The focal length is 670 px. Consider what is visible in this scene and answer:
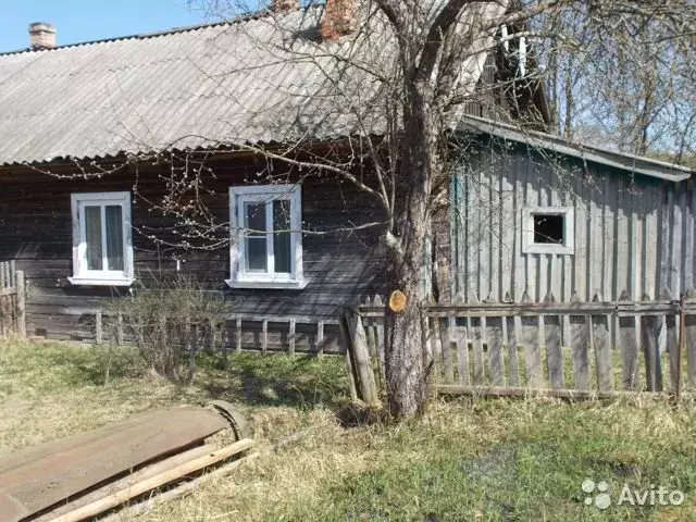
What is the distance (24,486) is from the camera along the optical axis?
137 inches

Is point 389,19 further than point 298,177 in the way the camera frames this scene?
No

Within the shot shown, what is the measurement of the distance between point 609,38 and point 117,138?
684 cm

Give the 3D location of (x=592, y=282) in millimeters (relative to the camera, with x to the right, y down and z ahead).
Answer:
(3043, 264, 8289)

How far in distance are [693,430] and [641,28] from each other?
9.53 ft

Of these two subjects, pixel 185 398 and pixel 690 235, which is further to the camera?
pixel 690 235

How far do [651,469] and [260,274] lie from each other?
601cm

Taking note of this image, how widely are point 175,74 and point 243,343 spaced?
4.88 m

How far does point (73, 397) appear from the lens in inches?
276

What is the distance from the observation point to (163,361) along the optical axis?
741cm

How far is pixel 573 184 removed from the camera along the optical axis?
8258mm

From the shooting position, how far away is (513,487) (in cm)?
392

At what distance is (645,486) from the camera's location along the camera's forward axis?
12.6ft

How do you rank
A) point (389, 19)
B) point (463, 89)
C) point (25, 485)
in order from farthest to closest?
point (463, 89), point (389, 19), point (25, 485)

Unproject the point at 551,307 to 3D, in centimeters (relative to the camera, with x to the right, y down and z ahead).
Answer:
(165, 37, 539)

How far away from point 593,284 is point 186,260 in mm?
5550

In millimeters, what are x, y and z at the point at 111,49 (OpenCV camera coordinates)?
(-4857, -4343, 13656)

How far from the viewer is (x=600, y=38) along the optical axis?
4973 millimetres

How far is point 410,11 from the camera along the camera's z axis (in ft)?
17.1

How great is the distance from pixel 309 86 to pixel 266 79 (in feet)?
3.31

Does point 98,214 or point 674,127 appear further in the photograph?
point 98,214

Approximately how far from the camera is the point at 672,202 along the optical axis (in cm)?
787

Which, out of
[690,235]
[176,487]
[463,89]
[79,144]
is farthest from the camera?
[79,144]
